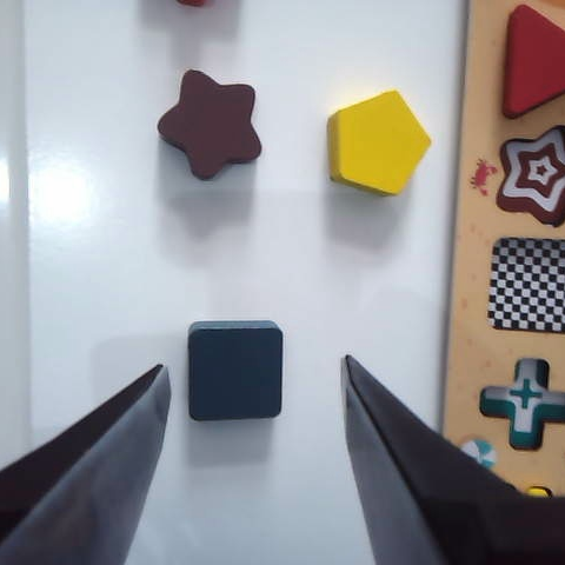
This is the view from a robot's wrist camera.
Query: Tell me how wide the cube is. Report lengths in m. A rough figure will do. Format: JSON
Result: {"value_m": 0.03}
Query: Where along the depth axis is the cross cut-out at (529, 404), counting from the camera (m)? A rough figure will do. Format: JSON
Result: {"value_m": 0.22}
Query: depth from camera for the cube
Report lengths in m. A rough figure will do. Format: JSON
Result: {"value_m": 0.19}
